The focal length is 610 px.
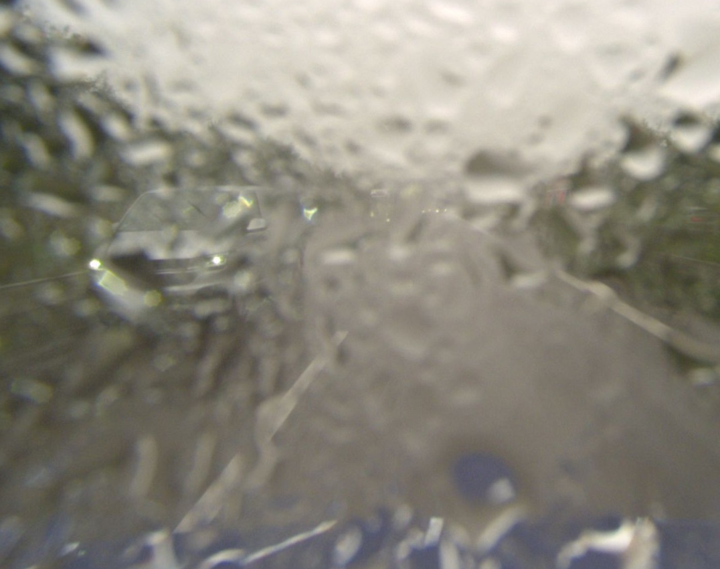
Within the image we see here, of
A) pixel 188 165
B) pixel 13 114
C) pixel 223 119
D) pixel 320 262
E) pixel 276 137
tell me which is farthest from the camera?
pixel 276 137

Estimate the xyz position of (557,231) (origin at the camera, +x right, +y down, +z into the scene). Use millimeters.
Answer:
(6294, -1690, 18306)

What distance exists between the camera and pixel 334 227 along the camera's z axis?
20023 millimetres

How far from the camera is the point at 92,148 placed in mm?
36795

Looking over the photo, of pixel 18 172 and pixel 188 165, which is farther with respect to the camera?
pixel 188 165

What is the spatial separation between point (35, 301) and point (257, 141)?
5306 centimetres

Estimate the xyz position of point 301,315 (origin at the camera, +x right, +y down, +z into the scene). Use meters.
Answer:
(-0.81, 0.42, 9.75)

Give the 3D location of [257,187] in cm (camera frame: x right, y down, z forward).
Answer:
(-1049, -1086, 6717)

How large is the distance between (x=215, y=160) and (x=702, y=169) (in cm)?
5276

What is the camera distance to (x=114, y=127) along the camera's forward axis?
36.5 meters

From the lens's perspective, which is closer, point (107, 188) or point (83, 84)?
point (83, 84)

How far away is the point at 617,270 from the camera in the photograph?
1160 cm

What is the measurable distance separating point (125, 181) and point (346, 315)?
34220 mm

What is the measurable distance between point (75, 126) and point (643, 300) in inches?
1279

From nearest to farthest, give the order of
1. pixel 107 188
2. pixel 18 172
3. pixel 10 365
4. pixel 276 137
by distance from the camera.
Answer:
pixel 10 365
pixel 18 172
pixel 107 188
pixel 276 137

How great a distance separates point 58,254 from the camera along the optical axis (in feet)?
82.8

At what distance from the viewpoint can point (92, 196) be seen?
34704 mm

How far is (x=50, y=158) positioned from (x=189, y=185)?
17086 millimetres

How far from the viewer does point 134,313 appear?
8.01m

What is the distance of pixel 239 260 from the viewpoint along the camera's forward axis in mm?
8549

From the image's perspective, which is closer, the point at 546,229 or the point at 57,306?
the point at 57,306

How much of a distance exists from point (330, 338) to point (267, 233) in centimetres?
212

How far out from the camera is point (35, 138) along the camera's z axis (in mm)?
34851
